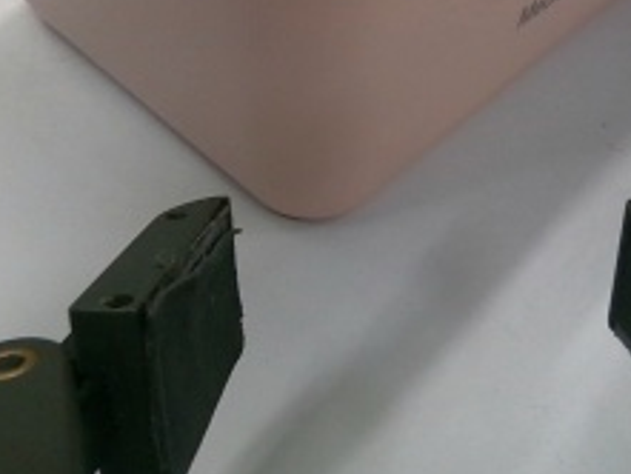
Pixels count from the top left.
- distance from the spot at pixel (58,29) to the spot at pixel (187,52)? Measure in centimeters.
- 7.8cm
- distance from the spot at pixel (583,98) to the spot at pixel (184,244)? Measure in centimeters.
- 15.7cm
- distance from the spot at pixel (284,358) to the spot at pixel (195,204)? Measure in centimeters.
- 5.6cm
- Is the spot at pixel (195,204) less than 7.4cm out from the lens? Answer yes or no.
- no
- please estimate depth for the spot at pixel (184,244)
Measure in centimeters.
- 9.1cm
